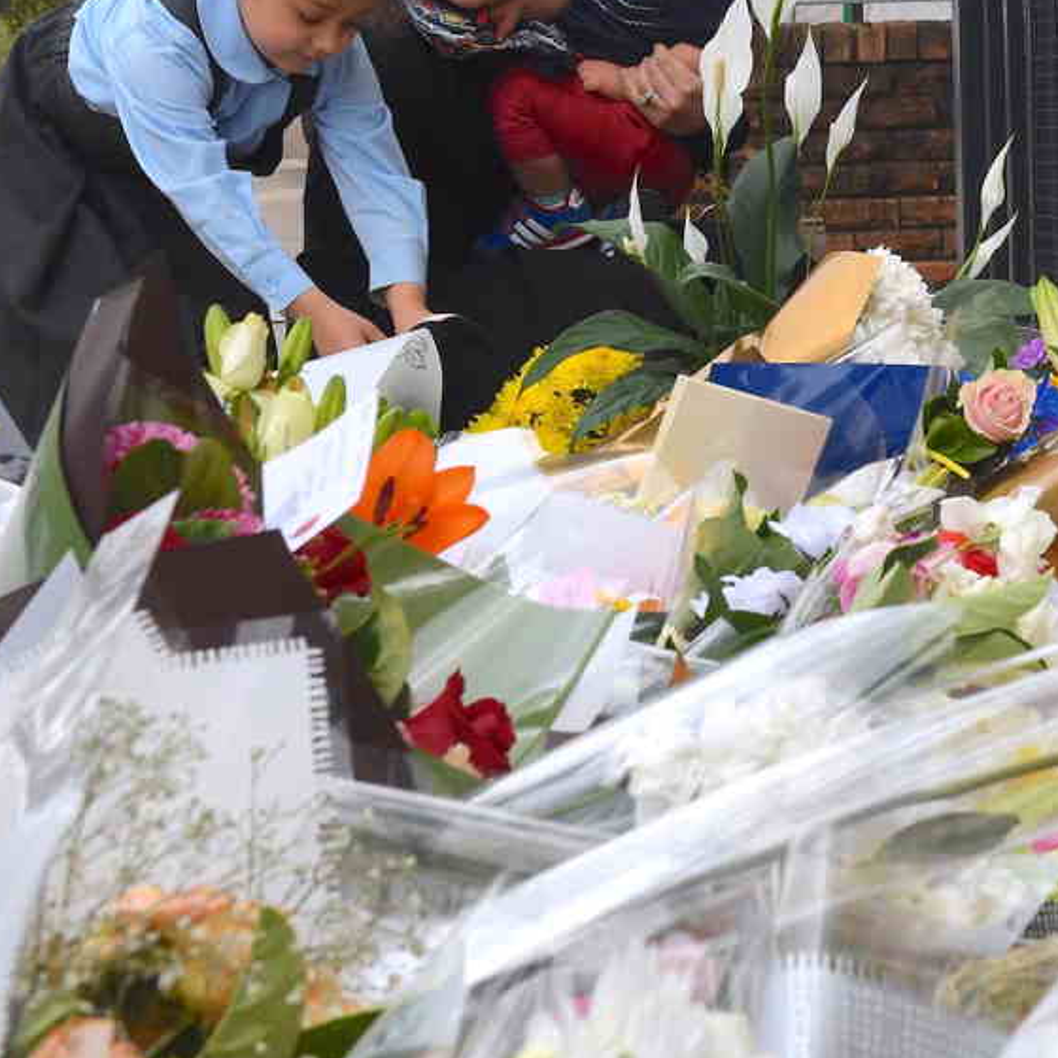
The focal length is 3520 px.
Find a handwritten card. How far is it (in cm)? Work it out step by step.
Location: (737, 443)
Opposite edges: (662, 433), (820, 456)
Span in pixels = sqrt((820 - 662)^2 + (456 - 433)^2) = 160 px
Physical span: about 14.2 cm
Depth = focal length * physical span / span in pixels = 3520 * 14.2 / 160 = 312.4 cm
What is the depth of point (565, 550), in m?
2.768
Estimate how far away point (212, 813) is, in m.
1.990
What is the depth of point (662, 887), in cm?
194.5
